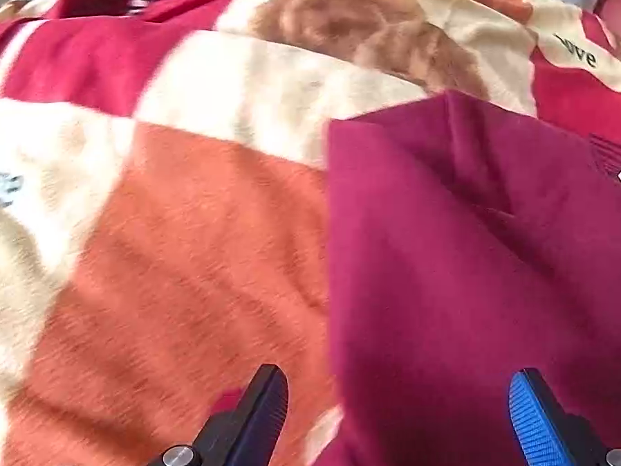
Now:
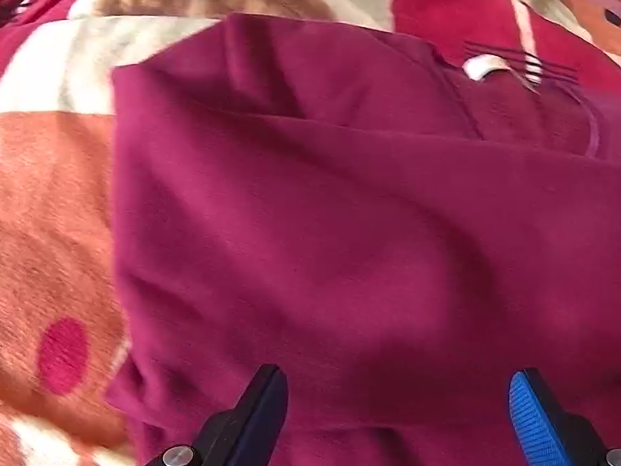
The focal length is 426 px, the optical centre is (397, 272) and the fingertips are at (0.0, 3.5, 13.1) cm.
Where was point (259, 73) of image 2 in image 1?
[478, 160]
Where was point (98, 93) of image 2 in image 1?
[288, 135]
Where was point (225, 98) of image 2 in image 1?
[455, 182]
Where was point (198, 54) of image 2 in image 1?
[422, 127]
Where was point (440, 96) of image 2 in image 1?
[617, 207]
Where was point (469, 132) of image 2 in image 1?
out of view
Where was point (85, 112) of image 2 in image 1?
[271, 153]
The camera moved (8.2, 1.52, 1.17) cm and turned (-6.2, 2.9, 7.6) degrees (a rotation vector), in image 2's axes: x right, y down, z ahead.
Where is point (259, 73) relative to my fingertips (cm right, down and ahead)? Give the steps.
Same point in image 1: (478, 160)
Lens distortion: too large to triangulate
Depth by eye ≈ 16.7 cm
Right of the camera ≈ -6.1 cm
Down from the camera ≈ -8.8 cm
From the fingertips = (right, down, depth) - fingertips = (-6.1, -8.8, 16.7) - (0.0, 3.5, 13.1) = (-6.1, -12.3, 3.6) cm
Between the fingers? no
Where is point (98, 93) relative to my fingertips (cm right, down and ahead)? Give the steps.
Same point in image 1: (288, 135)
Lens distortion: too large to triangulate
Depth by eye ≈ 16.1 cm
Right of the camera ≈ -15.0 cm
Down from the camera ≈ -9.0 cm
From the fingertips = (right, down, depth) - fingertips = (-15.0, -9.0, 16.1) - (0.0, 3.5, 13.1) = (-15.0, -12.5, 3.0) cm
Between the fingers? no
